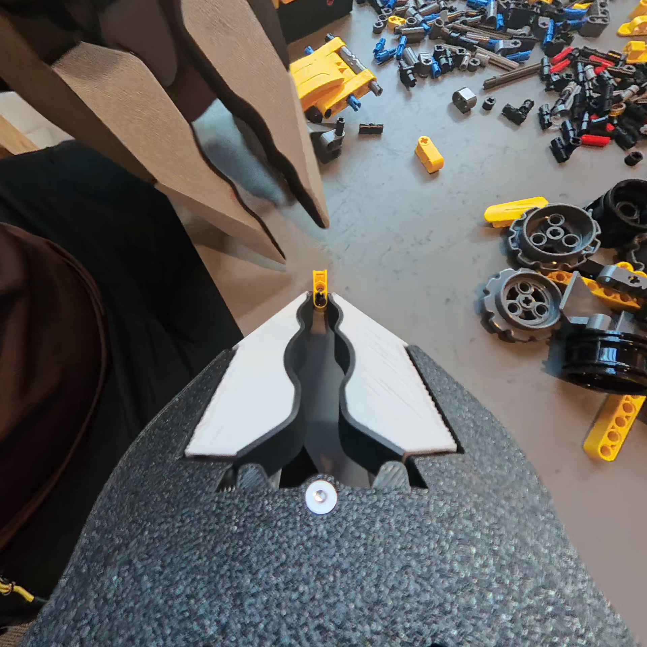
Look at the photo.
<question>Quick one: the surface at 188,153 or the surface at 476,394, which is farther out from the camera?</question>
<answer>The surface at 476,394</answer>
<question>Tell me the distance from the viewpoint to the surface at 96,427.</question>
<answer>Approx. 226 millimeters</answer>
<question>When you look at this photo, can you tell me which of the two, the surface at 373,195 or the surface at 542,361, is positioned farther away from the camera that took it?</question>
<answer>The surface at 373,195</answer>
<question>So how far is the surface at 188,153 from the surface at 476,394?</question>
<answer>Approx. 171 millimeters</answer>
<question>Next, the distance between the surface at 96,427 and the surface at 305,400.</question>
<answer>Approx. 204 millimeters</answer>
